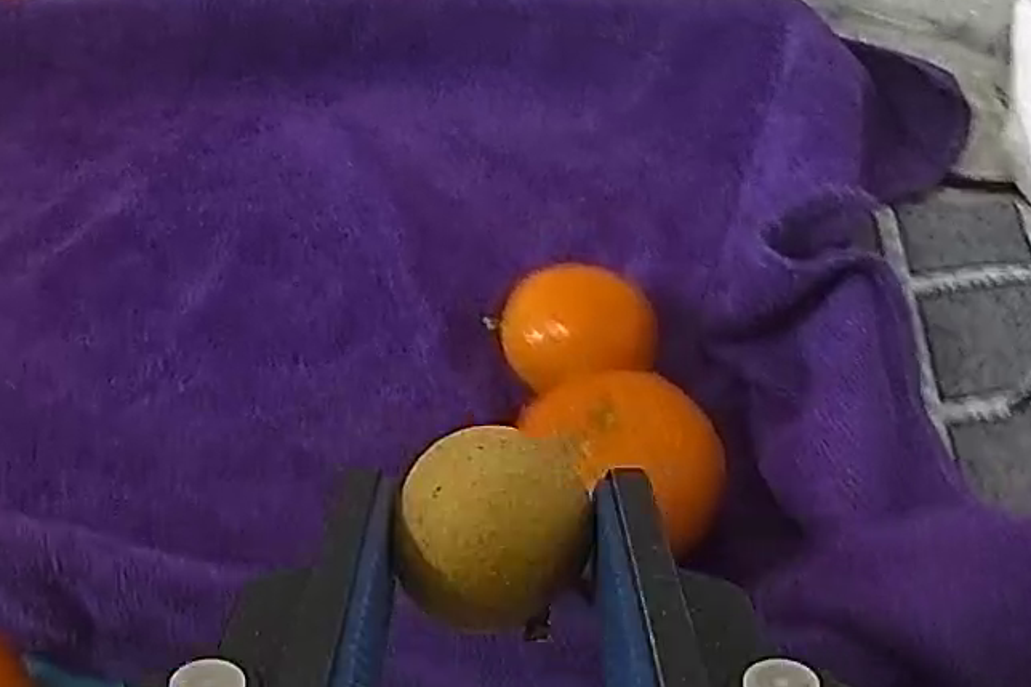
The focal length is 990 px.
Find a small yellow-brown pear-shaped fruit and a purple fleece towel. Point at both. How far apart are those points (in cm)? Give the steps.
Small yellow-brown pear-shaped fruit: pixel (487, 527), depth ≈ 10.7 cm
Purple fleece towel: pixel (284, 151), depth ≈ 29.7 cm
Offset across the image ≈ 8.7 cm
Depth offset = 29.7 - 10.7 = 19.0 cm
Distance = sqrt(offset across the image^2 + depth offset^2) = sqrt(8.7^2 + 19.0^2) = 20.9 cm
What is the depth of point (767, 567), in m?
0.173
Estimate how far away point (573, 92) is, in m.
0.298
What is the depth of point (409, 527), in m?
0.109
